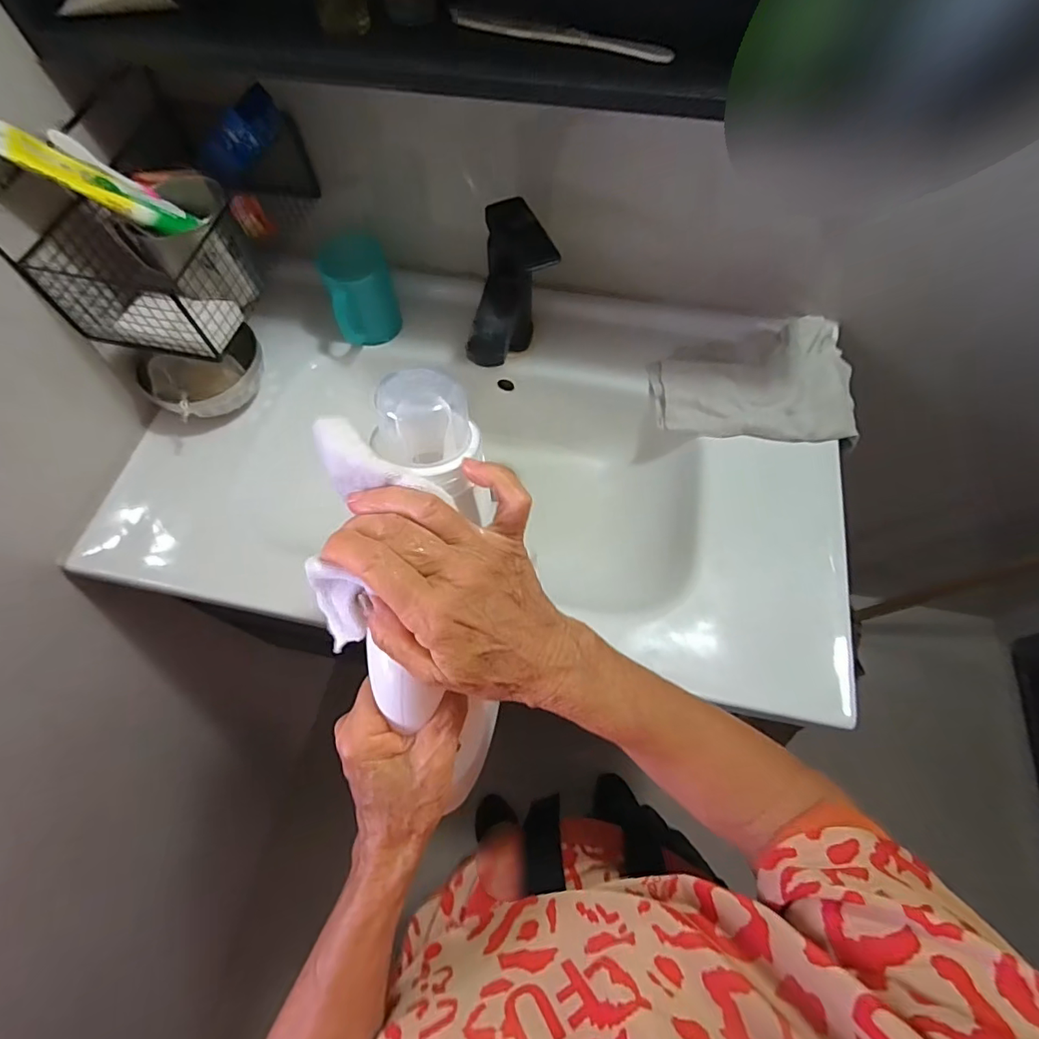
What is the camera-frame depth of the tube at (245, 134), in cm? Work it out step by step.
Edge pixels: (272, 98), (210, 176)
Real size parallel to the image plane ≈ 9.9 cm
Size in the image = √((272 − 210)² + (176 − 98)²) = 100 px
Focal length ≈ 510 px
Distance from the camera = focal length × real size / size in the image = 510 × 9.9 / 100 = 50.5 cm
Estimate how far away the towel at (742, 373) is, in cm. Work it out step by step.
Edge pixels: (649, 379), (851, 379)
Real size parallel to the image plane ≈ 23.9 cm
Size in the image = 851 − 649 = 202 px
Distance from the camera = focal length × real size / size in the image = 510 × 23.9 / 202 = 60.3 cm
